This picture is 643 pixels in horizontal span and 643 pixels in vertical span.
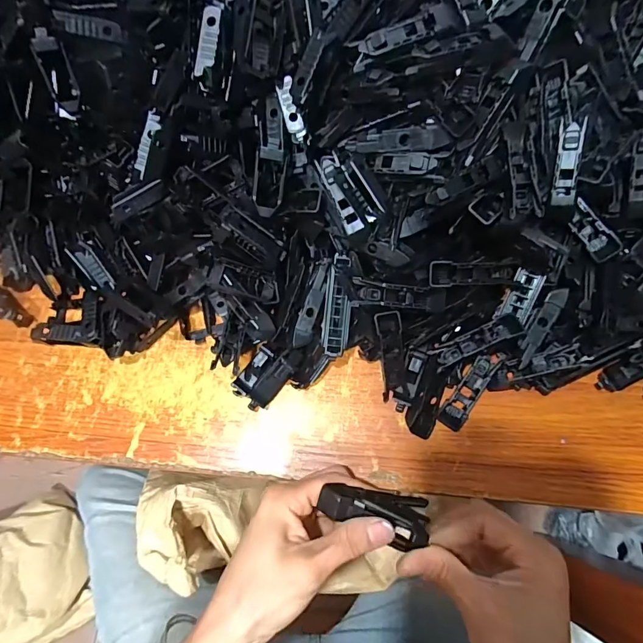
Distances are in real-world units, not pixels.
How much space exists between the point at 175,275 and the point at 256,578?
9.18 inches

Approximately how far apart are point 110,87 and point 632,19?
0.38 metres

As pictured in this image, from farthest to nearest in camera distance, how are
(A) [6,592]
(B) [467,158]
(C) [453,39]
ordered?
(A) [6,592]
(B) [467,158]
(C) [453,39]

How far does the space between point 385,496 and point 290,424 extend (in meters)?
0.10

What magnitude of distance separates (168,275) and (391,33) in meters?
0.24

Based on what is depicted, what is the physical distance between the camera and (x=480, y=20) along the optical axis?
9.83 inches

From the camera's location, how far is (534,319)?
30.4 cm

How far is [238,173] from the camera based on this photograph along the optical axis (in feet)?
1.00

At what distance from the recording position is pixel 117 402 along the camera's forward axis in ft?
1.08

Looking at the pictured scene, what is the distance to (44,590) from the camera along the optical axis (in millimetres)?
703

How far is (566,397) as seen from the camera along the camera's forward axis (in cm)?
31.7

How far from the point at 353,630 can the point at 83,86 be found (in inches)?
20.50

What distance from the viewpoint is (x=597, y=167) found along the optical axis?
29.7 cm

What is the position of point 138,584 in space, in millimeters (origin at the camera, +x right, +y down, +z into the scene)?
(-186, 267, 417)

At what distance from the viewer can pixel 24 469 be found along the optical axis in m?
0.83

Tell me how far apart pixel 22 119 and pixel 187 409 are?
255mm

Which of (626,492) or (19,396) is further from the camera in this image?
(19,396)

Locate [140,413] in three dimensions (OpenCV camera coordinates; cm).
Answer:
(-14.4, 7.3, 32.6)

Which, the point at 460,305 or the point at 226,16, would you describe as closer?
the point at 226,16

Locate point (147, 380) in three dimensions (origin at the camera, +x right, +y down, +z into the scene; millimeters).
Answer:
(-141, 48, 334)

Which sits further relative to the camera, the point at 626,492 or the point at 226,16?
the point at 626,492

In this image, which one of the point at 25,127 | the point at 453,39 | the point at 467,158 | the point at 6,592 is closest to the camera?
the point at 453,39

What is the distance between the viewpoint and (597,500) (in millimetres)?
294
